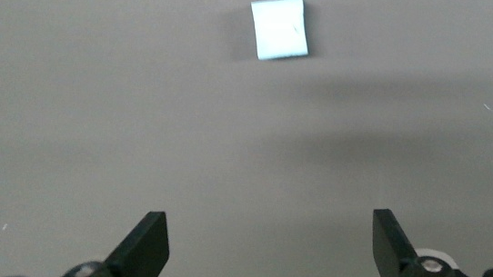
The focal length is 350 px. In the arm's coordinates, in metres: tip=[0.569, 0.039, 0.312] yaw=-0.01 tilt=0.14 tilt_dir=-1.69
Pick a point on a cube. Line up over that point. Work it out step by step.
Cube: pixel (280, 28)
Going straight down, the gripper lands at: (289, 92)
Offset right in the picture: about -0.008 m
Offset up in the picture: about 0.086 m
Picture right, in the arm's axes = (cos(yaw), sin(yaw)) = (cos(-0.01), sin(-0.01)) = (1.000, -0.010)
Picture up, in the arm's axes = (-sin(yaw), cos(yaw)) = (0.010, 1.000)
Move = offset right * picture right + offset up * picture up = -0.008 * (1.000, -0.010) + 0.086 * (0.010, 1.000) = (-0.007, 0.086) m
New position = tip + move = (0.569, 0.039) + (-0.007, 0.086) = (0.562, 0.125) m
Distance to move = sqrt((-0.007)^2 + 0.086^2) = 0.086 m
Lined up to begin with (within 0.02 m)? 0.086 >= 0.02, so no
